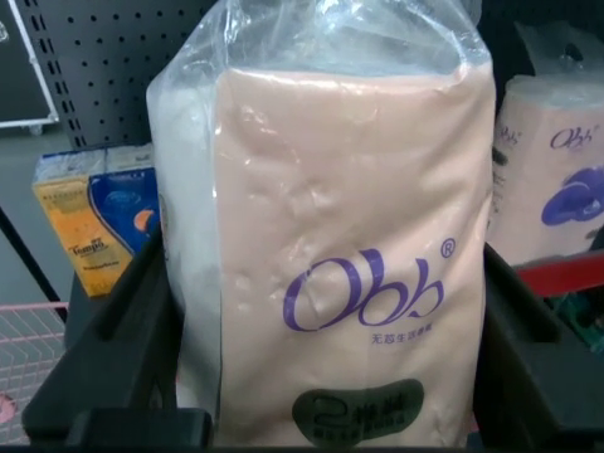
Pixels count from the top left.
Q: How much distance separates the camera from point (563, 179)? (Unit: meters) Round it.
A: 0.39 m
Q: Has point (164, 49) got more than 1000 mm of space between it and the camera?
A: No
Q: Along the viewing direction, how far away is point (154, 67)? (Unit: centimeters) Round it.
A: 52 cm
